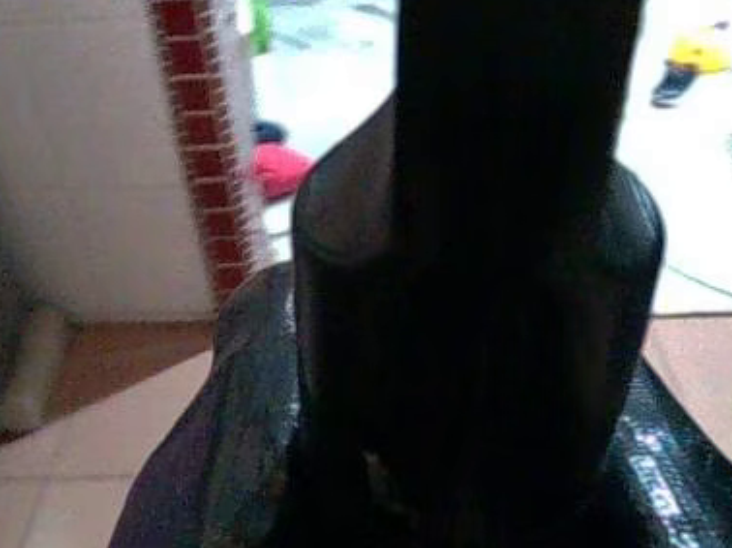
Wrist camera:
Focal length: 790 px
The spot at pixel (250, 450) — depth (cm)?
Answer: 6.2 cm
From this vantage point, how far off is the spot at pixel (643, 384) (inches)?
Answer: 2.8 in
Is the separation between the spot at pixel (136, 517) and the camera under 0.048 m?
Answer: no
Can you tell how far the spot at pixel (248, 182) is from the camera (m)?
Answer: 1.148 m
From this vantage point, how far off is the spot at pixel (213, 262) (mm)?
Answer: 1155 mm
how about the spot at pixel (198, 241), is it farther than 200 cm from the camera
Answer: no
